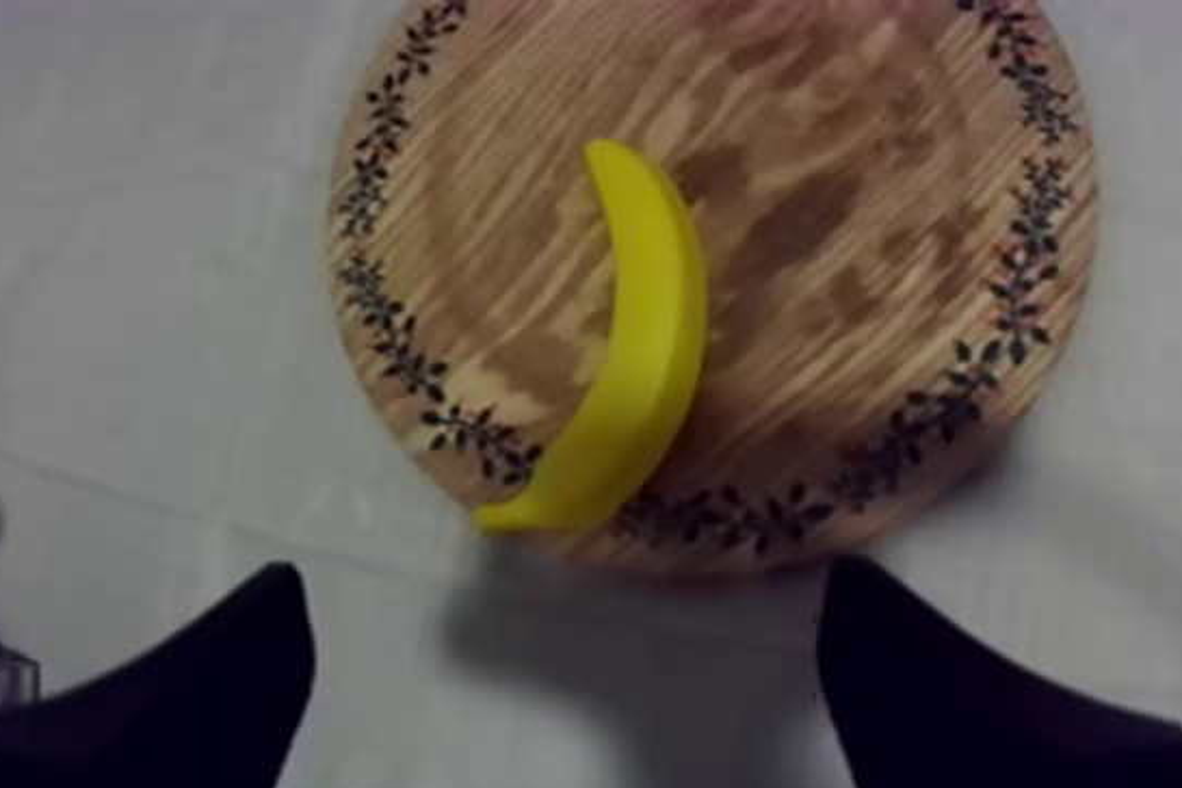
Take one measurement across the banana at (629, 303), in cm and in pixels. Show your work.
Actual span ≈ 12.3 cm
Edges: (560, 530), (668, 178)
Apparent span = √((668 - 560)² + (530 - 178)²) = 368 px
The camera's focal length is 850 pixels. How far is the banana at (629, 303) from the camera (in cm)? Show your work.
Distance = focal length · actual span / apparent span = 850 · 12.3 / 368 = 28.4 cm
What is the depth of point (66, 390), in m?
0.39
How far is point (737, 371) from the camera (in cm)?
28.8
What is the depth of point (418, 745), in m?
0.30
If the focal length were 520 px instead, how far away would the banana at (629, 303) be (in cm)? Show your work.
Distance = focal length · actual span / apparent span = 520 · 12.3 / 368 = 17.4 cm
